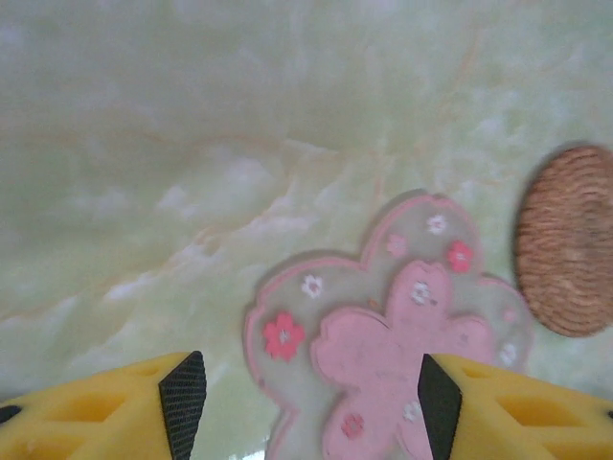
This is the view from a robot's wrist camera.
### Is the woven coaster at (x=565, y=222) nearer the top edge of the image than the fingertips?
yes

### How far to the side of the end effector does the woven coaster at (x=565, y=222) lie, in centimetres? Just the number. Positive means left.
-13.6

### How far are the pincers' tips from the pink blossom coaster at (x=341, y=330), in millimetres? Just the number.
67

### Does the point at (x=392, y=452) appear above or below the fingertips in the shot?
below

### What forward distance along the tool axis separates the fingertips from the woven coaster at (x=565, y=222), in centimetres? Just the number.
11.1

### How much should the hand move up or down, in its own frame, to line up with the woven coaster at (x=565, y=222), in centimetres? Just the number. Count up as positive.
-2.2

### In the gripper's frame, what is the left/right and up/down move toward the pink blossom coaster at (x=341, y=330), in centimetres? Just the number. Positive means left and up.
[-1.3, -4.3]

